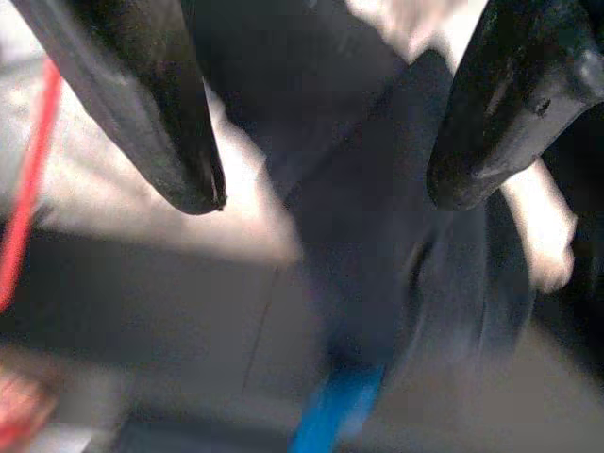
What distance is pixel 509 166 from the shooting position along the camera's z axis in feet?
0.24

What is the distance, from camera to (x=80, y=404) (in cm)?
84.6

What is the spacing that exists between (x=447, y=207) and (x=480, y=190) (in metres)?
0.02

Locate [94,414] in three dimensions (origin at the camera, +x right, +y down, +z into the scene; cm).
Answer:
(-48.1, 42.1, 86.3)

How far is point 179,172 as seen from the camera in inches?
2.98

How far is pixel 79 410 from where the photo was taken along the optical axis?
863mm

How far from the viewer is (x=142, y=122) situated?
0.06m

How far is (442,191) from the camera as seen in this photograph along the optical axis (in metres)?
0.09

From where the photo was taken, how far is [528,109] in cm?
6.2

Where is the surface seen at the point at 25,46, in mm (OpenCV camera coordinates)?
(-641, -434, 864)

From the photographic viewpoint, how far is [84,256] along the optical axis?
0.89m

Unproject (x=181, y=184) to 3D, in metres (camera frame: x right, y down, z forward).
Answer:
(-0.026, -0.010, 0.080)

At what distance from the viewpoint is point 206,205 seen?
94 millimetres
